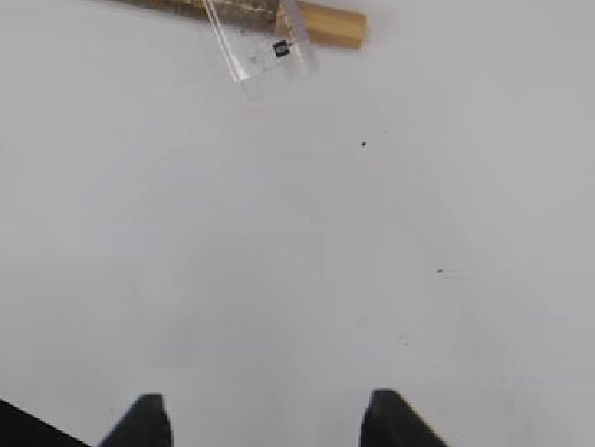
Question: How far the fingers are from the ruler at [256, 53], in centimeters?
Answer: Approx. 18cm

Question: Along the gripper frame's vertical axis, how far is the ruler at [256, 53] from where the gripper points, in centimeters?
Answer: 4cm up

